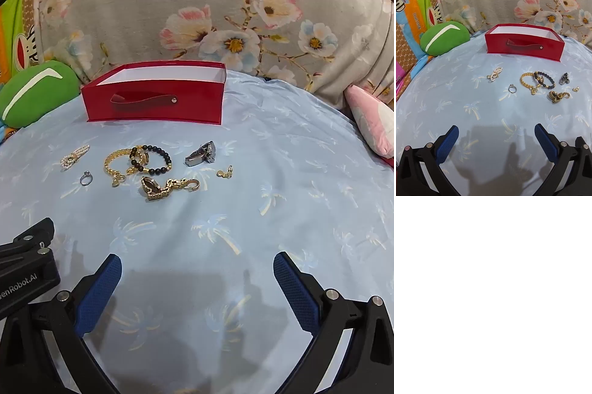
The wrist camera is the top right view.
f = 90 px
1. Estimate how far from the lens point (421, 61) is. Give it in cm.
40.6
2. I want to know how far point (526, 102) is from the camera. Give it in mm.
199
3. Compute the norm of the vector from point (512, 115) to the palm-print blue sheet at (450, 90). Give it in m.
0.187
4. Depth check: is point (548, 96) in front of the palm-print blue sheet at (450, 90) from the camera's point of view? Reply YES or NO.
YES.
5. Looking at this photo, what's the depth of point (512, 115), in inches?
7.3
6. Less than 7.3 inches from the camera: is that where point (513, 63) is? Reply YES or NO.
NO.
